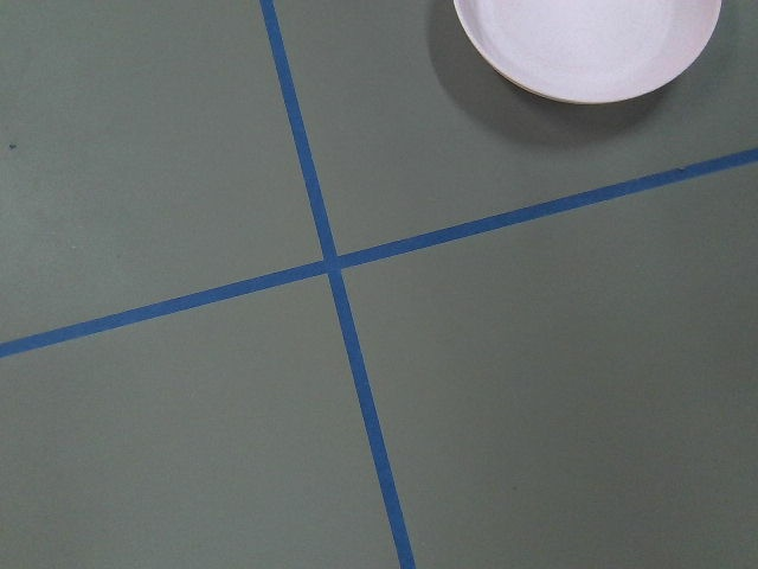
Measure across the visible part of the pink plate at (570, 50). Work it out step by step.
Physical size ≈ 15.6 cm
Edges: (480, 51), (700, 51)
Apparent size = 700 − 480 = 220 px
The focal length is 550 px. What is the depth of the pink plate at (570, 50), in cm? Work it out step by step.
Depth = focal length × physical size / apparent size = 550 × 15.6 / 220 = 39.0 cm
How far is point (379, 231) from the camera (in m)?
0.403
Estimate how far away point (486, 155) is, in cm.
40.9
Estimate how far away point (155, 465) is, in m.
0.385
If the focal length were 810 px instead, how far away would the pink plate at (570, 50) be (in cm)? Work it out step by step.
Depth = focal length × physical size / apparent size = 810 × 15.6 / 220 = 57.4 cm
